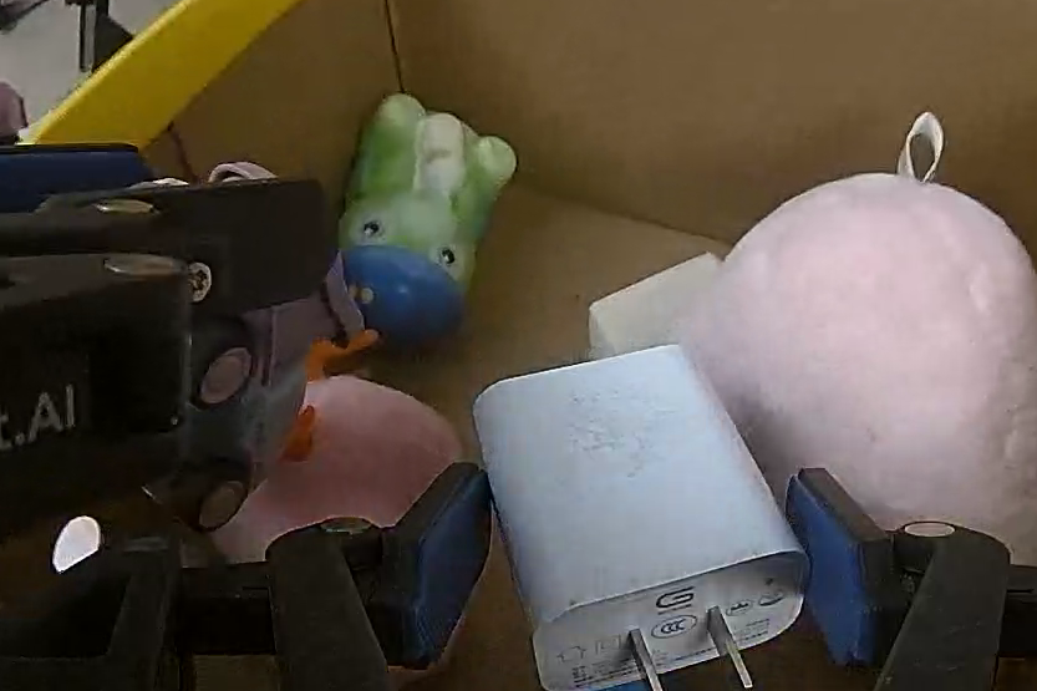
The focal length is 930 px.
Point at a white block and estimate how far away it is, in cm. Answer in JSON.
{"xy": [647, 305], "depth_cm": 24.4}
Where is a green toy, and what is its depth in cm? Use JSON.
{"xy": [423, 181], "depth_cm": 26.5}
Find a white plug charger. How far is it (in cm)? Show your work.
Pixel: (635, 504)
Endpoints: (506, 548), (763, 479)
Size in pixels = sqrt((763 - 506)^2 + (548 - 479)^2) = 266 px
True size ≈ 3.8 cm
Depth = focal length * true size / size in pixels = 930 * 3.8 / 266 = 13.3 cm
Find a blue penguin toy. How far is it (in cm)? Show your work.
Pixel: (398, 299)
Endpoints: (347, 202), (477, 248)
Size in pixels = sqrt((477 - 347)^2 + (248 - 202)^2) = 138 px
True size ≈ 4.0 cm
Depth = focal length * true size / size in pixels = 930 * 4.0 / 138 = 27.0 cm
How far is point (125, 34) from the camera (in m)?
1.110
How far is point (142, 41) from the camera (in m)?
0.187
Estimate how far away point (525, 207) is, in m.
0.312
